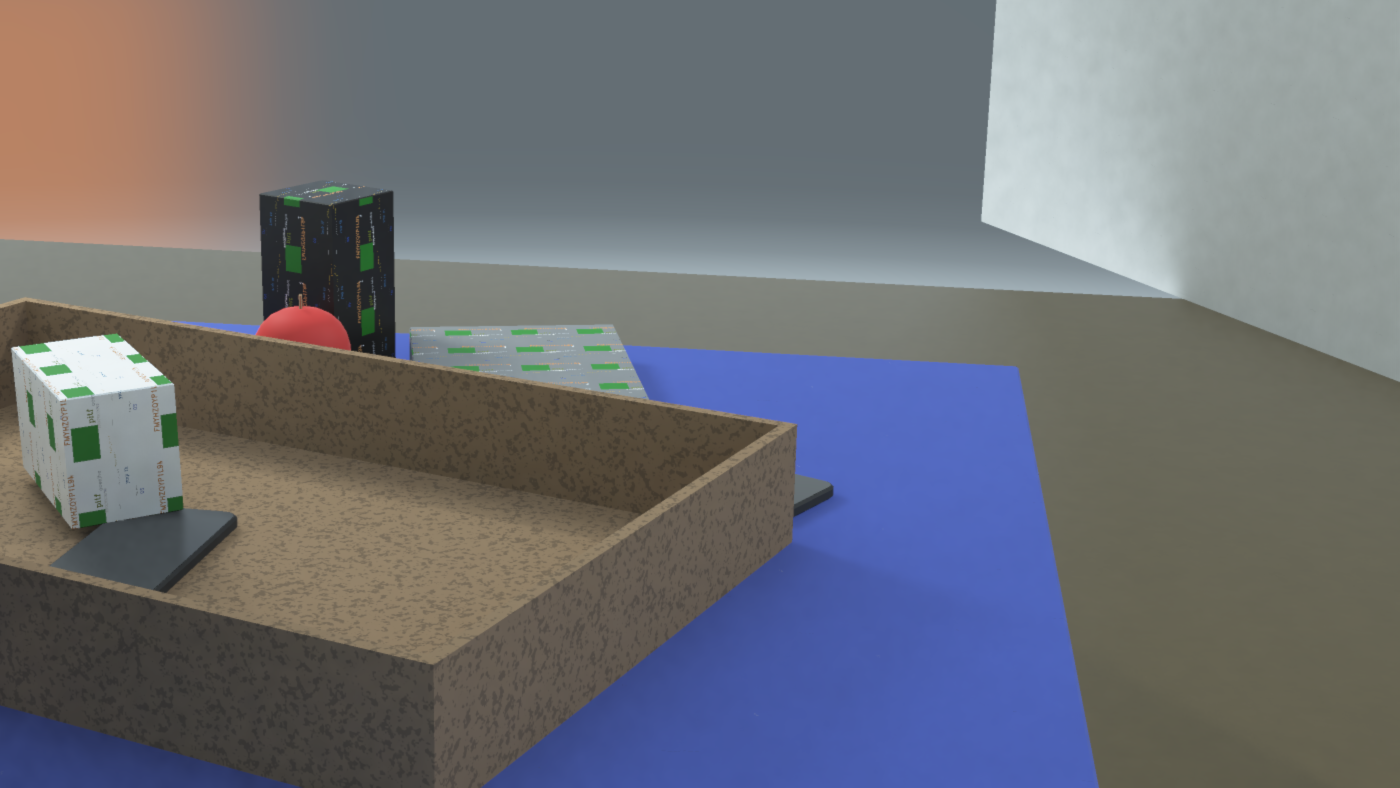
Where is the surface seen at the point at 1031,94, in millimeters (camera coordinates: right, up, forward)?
(1047, 946, 6380)

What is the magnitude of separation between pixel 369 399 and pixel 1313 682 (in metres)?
2.276

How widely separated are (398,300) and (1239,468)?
2325 millimetres

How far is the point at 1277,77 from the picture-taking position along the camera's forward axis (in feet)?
17.316

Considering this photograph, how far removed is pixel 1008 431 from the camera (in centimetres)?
145.8

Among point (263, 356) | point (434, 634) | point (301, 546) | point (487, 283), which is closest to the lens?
point (434, 634)

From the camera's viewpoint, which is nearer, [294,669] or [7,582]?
[294,669]

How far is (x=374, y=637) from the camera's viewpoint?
3.486 feet

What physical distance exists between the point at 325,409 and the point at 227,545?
18.0 centimetres

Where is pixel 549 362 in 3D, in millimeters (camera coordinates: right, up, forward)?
(-111, 23, 1494)

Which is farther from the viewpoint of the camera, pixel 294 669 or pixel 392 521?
pixel 392 521

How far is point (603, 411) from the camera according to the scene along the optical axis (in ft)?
4.108

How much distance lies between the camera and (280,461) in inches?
52.60

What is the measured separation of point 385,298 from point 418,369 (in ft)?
0.871

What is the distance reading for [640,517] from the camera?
1041 mm

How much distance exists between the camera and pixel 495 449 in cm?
129.4

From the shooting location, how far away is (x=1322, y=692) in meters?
3.176
